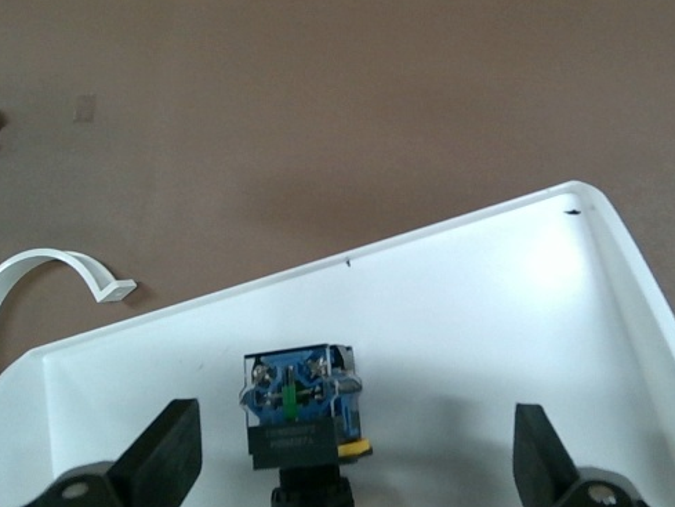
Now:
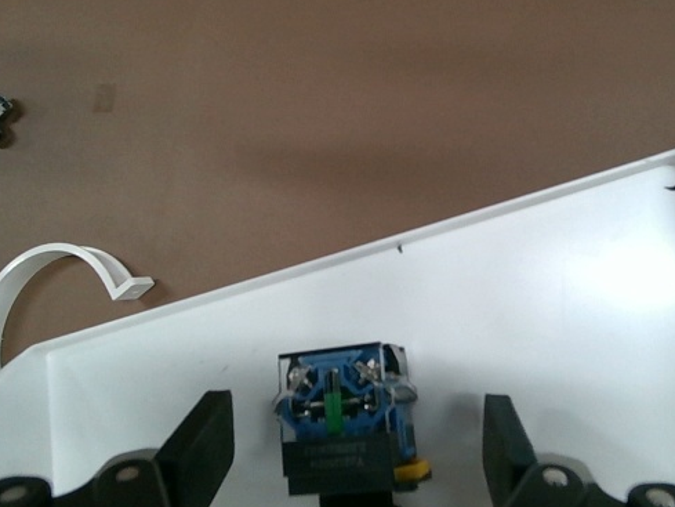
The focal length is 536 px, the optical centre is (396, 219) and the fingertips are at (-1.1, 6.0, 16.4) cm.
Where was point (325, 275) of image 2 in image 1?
[285, 286]
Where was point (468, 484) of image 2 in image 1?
[401, 457]
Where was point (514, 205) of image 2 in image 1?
[442, 226]
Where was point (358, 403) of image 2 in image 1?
[309, 394]
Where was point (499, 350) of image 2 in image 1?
[429, 347]
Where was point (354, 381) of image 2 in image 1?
[306, 376]
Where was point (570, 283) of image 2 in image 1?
[488, 292]
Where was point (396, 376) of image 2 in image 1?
[343, 371]
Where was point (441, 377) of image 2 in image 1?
[382, 371]
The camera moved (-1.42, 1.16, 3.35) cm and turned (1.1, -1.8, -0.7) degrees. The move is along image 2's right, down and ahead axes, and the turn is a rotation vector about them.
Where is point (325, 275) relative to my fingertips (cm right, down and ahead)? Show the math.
Match in image 1: (285, 286)
Lens distortion: small
Without the rotation = (285, 286) rotated by (-1.1, 1.8, 0.7) degrees = (301, 295)
Disparity in x = 301 − 325 = -24 px
Pixels from centre = 301 − 396 = -95 px
Depth = (focal length × move right − pixels from centre × move ahead) / disparity = (536 × (-1.42) − (-95) × 3.35) / (-24) = (-761.12 − (-318.25)) / (-24) = -442.87 / (-24) = 18.5 cm
Right of the camera = (x − centre x) × depth / focal length = (325 − 396) × 18.5 / 536 = -2.5 cm
Down from the camera = (y − centre y) × depth / focal length = (275 − 219) × 18.5 / 536 = 1.9 cm
Offset = (right, down, depth) − fingertips = (-2.5, 1.9, 18.5) − (-1.1, 6.0, 16.4) = (-1.4, -4.1, 2.1) cm
Would the fingertips close on that exact spot? no
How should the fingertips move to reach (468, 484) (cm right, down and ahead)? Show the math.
Match in image 1: (401, 457)
Lens distortion: small
Without the rotation = (401, 457) rotated by (-1.1, 1.8, 0.7) degrees = (415, 470)
Disparity in x = 415 − 468 = -53 px
Pixels from centre = 415 − 396 = 19 px
Depth = (focal length × move right − pixels from centre × move ahead) / disparity = (536 × (-1.42) − 19 × 3.35) / (-53) = (-761.12 − 63.65) / (-53) = -824.77 / (-53) = 15.6 cm
Right of the camera = (x − centre x) × depth / focal length = (468 − 396) × 15.6 / 536 = 2.1 cm
Down from the camera = (y − centre y) × depth / focal length = (484 − 219) × 15.6 / 536 = 7.7 cm
Offset = (right, down, depth) − fingertips = (2.1, 7.7, 15.6) − (-1.1, 6.0, 16.4) = (3.2, 1.7, -0.8) cm
Would the fingertips close on that exact spot? maybe
